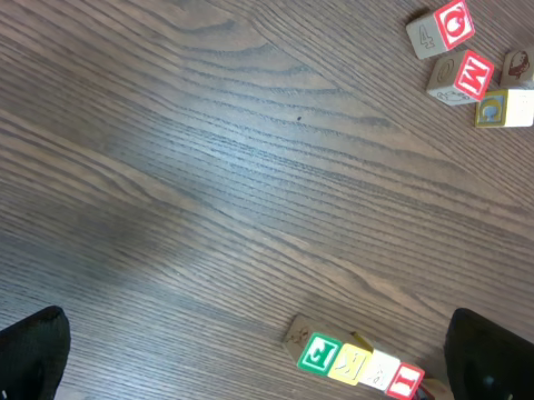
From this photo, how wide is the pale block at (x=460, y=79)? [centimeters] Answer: approximately 4.3cm
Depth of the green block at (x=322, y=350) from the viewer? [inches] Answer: approximately 10.7in
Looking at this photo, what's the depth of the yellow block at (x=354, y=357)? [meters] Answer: approximately 0.281m
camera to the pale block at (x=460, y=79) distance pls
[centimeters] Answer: approximately 27.3cm
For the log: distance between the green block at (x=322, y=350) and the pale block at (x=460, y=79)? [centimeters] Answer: approximately 23.1cm
